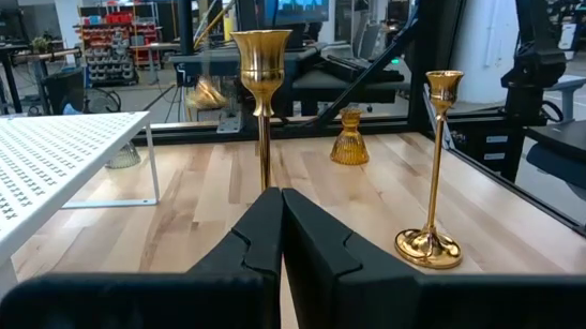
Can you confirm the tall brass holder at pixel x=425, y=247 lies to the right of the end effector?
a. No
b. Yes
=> b
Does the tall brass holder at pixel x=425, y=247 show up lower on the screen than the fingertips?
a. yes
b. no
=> a
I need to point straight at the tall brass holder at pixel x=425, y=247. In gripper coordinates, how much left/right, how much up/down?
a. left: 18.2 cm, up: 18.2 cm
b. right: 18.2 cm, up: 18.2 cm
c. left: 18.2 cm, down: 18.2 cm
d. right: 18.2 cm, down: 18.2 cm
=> d
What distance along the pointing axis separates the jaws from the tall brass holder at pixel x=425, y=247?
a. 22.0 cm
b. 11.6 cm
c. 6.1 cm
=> a
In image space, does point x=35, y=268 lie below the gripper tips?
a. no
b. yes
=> b
